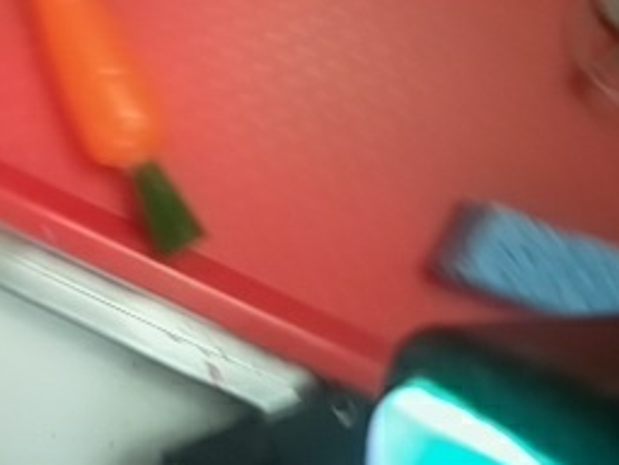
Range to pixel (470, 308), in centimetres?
30.0 centimetres.
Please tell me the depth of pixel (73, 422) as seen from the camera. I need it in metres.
0.276 metres.
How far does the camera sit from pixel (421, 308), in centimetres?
29.6 centimetres.
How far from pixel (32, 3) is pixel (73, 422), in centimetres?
14.6 centimetres.
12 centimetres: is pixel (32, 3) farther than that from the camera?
Yes.
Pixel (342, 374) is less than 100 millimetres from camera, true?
No.
